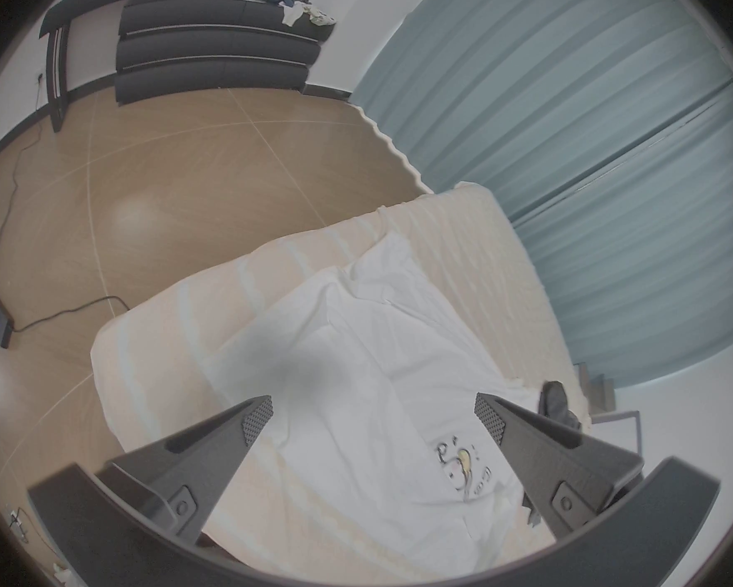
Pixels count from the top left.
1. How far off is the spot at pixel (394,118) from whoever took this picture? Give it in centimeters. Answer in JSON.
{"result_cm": 136.9}
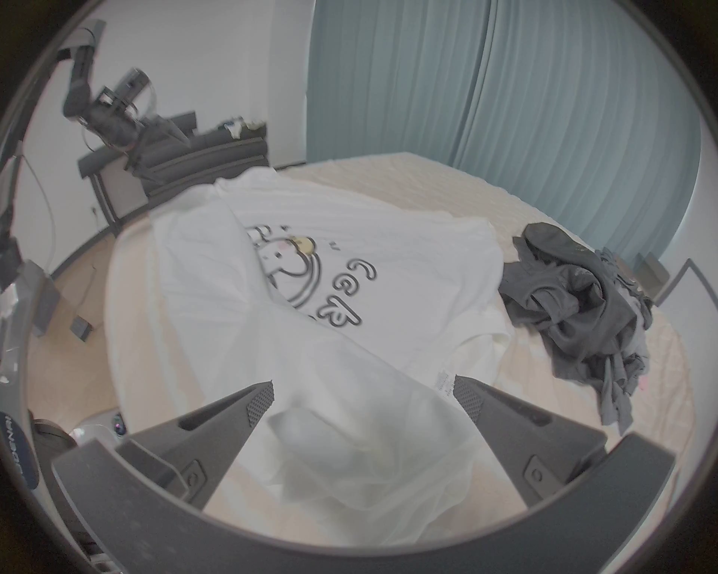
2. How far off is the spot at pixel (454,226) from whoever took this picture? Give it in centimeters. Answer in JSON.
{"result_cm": 35.3}
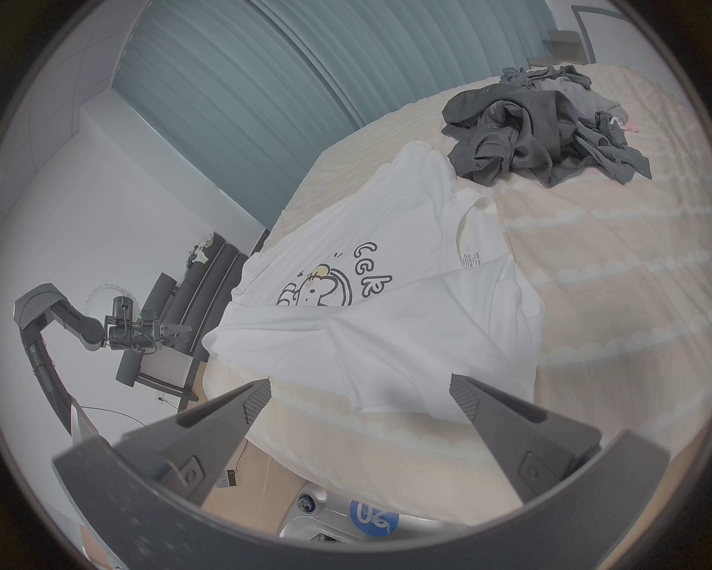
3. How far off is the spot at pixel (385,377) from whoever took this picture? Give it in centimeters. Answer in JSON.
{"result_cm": 17.3}
